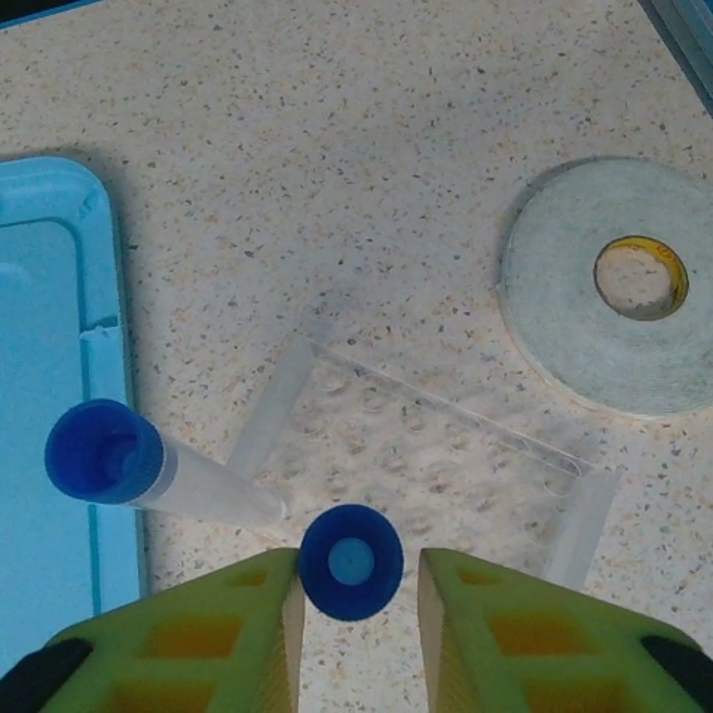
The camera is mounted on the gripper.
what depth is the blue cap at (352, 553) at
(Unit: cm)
8.1 cm.
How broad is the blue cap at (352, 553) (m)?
0.015 m.
